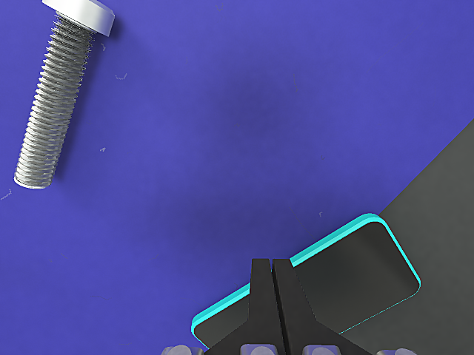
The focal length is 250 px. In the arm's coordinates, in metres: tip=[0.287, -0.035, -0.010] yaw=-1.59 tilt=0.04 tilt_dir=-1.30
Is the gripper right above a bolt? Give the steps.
Bolt: at (59, 88)
Where the gripper would land: (251, 188)
Error right in the picture ≈ -0.089 m
Error up in the picture ≈ 0.054 m
Picture right, in the arm's axes = (cos(yaw), sin(yaw)) = (cos(-1.59), sin(-1.59)) = (-0.019, -1.000)
Picture up, in the arm's axes = (-sin(yaw), cos(yaw)) = (1.000, -0.019)
Move = error right * picture right + error up * picture up = -0.089 * (-0.019, -1.000) + 0.054 * (1.000, -0.019) = (0.056, 0.088) m
New position = tip + move = (0.287, -0.035) + (0.056, 0.088) = (0.343, 0.053) m
Length of the move = sqrt(0.056^2 + 0.088^2) = 0.104 m
Lined up (within 0.02 m)? 0.104 >= 0.02, so no
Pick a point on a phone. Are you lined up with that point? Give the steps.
Phone: at (332, 281)
Where the gripper would land: (251, 188)
Error right in the picture ≈ 0.054 m
Error up in the picture ≈ -0.062 m
Picture right, in the arm's axes = (cos(yaw), sin(yaw)) = (cos(-1.59), sin(-1.59)) = (-0.019, -1.000)
Picture up, in the arm's axes = (-sin(yaw), cos(yaw)) = (1.000, -0.019)
Move = error right * picture right + error up * picture up = 0.054 * (-0.019, -1.000) + (-0.062) * (1.000, -0.019) = (-0.063, -0.053) m
New position = tip + move = (0.287, -0.035) + (-0.063, -0.053) = (0.224, -0.088) m
Length of the move = sqrt((-0.063)^2 + (-0.053)^2) = 0.082 m
Lined up (within 0.02 m)? 0.082 >= 0.02, so no
